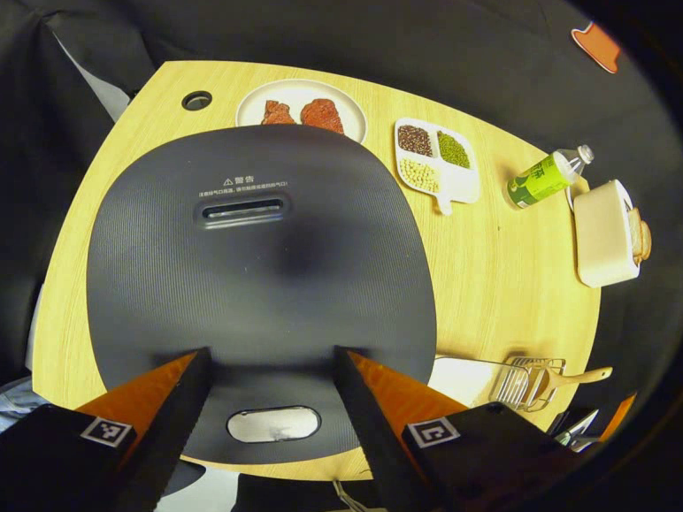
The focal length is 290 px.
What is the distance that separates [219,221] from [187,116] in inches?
15.02

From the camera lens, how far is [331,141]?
175 millimetres

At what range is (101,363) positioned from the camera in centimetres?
10.9

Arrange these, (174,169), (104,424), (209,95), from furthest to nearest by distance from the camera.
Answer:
(209,95)
(174,169)
(104,424)

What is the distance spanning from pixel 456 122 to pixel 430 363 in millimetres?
515

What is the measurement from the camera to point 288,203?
0.517 feet

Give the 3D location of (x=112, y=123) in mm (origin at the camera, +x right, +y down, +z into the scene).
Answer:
(-831, -583, 690)

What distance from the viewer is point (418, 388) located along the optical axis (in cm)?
11.1

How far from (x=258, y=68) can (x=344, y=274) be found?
0.524m

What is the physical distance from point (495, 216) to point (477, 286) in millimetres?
145

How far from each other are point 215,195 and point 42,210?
0.886 m

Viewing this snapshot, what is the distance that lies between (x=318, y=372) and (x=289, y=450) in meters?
0.064

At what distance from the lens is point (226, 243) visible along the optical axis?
0.473 feet

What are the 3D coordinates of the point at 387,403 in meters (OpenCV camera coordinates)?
(0.023, 0.067, 0.100)

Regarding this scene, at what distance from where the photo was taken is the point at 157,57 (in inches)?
19.12

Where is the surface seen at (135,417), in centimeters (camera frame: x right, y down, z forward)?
(-6.7, 7.0, 6.6)

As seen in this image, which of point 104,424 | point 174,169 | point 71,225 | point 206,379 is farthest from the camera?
point 71,225

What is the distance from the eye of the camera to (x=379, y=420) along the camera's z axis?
0.091 meters

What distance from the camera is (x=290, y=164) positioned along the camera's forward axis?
0.536 ft

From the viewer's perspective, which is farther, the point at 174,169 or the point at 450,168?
the point at 450,168

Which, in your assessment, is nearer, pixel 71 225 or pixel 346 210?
pixel 346 210

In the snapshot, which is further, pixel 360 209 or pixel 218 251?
pixel 360 209

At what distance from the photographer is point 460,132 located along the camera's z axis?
468 mm
